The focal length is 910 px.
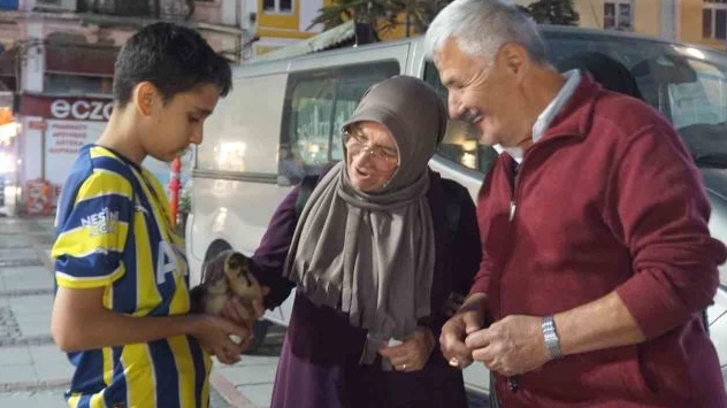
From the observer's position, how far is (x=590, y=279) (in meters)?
1.83

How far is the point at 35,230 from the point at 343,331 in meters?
17.8

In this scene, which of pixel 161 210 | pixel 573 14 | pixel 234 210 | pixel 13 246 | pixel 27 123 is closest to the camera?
pixel 161 210

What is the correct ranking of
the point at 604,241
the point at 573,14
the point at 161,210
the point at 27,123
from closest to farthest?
1. the point at 604,241
2. the point at 161,210
3. the point at 573,14
4. the point at 27,123

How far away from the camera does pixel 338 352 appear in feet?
7.63

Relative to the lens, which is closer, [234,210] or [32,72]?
[234,210]

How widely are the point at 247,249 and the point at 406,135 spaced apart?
4066 mm

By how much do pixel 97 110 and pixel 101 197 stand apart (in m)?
23.1

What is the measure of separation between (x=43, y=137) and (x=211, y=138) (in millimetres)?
18280

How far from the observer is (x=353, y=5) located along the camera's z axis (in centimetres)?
1055

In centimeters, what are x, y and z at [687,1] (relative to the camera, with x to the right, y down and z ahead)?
(1003, -627, 2804)

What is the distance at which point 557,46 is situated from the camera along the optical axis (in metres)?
4.39

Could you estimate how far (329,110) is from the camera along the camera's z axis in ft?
18.3

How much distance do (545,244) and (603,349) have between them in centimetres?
24

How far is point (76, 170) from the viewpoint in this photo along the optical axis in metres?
2.04

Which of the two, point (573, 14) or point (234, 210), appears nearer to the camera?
point (234, 210)

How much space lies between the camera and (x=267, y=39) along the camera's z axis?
84.3ft

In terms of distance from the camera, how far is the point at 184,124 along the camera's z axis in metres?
2.16

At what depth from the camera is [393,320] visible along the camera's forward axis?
2252 millimetres

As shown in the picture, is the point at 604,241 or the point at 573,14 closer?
the point at 604,241

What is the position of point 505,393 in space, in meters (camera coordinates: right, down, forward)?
(0.33, 0.43, 2.09)

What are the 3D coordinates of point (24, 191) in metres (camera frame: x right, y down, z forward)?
(-8.58, -0.32, 23.41)

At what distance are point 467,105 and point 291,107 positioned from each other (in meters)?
4.01
